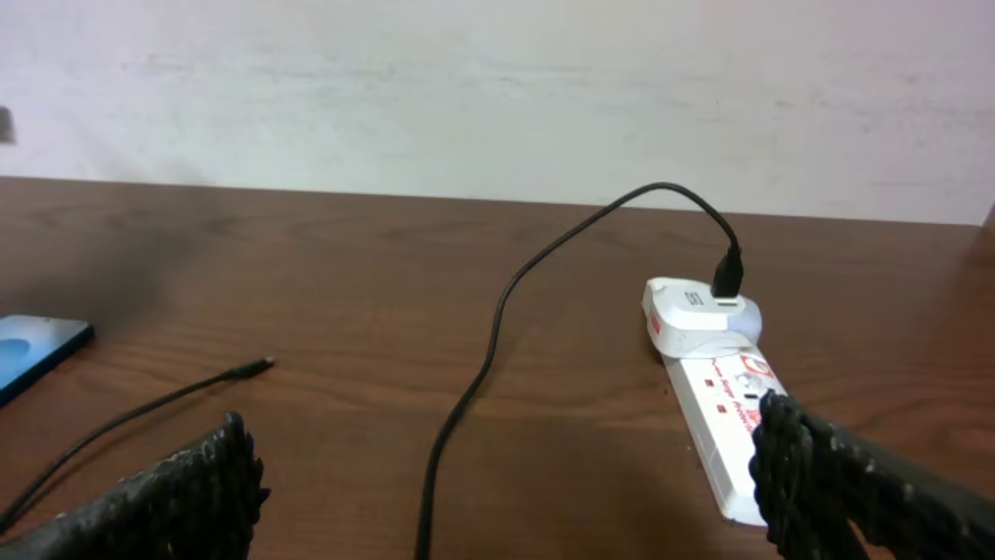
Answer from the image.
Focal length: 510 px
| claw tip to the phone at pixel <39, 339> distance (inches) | 16.5 |
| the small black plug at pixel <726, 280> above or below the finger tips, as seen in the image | above |
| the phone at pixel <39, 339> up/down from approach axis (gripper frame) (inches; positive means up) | -4.7 |
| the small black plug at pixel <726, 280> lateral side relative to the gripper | right |
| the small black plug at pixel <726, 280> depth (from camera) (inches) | 13.2 |
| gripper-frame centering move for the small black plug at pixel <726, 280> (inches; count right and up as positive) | 6.1, -2.8 |
